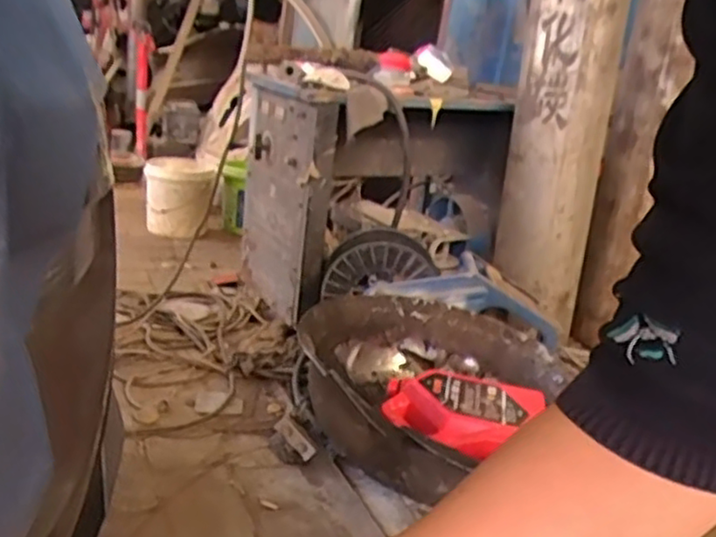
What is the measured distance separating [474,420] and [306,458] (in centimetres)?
30.6

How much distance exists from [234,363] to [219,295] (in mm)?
459

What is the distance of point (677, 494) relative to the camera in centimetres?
29.6

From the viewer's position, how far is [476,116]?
5.659 feet

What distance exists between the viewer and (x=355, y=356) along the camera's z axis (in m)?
1.335

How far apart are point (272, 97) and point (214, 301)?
0.598m

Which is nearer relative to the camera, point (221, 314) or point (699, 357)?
point (699, 357)

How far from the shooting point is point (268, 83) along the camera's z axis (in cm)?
157.7

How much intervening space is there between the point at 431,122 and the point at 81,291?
1284 mm

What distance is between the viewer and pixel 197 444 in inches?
48.85

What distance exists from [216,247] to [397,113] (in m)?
0.979

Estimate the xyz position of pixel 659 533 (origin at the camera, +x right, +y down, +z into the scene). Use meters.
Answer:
(0.128, 0.113, 0.297)

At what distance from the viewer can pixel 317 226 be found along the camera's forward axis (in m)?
1.526

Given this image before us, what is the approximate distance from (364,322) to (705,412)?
3.542ft

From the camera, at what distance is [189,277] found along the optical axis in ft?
6.700

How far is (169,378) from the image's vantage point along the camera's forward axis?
4.743ft

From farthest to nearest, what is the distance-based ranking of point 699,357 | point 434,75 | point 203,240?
point 203,240 → point 434,75 → point 699,357

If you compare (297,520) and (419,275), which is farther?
(419,275)

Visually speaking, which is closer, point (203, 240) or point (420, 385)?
point (420, 385)

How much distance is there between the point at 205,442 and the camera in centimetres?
125.1

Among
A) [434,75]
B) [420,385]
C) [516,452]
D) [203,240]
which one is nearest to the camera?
[516,452]

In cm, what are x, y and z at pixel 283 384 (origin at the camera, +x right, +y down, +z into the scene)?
(-15.8, 24.6, 145.6)

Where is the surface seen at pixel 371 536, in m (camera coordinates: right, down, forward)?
(0.022, 0.423, 1.087)
